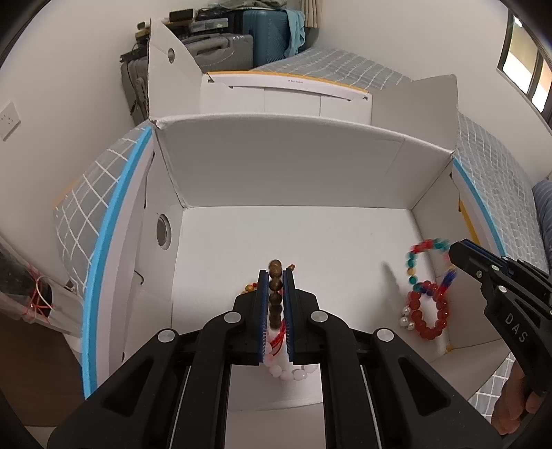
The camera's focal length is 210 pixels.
Which of the surface at (403, 119) and the surface at (369, 153) is the camera farther from?
(1) the surface at (369, 153)
(2) the surface at (403, 119)
=> 2
Which of the surface at (169, 178) and the surface at (154, 109) is the camera farther from?
(1) the surface at (169, 178)
(2) the surface at (154, 109)
=> 1
Which of the surface at (156, 181) and the surface at (409, 214) is the camera farther from?
(1) the surface at (409, 214)
(2) the surface at (156, 181)
=> 1
Estimate how far from the lens the surface at (395, 317) is.
(1) 34 centimetres
(2) 19 centimetres
(3) 11 centimetres
(4) 6 centimetres
=> 2
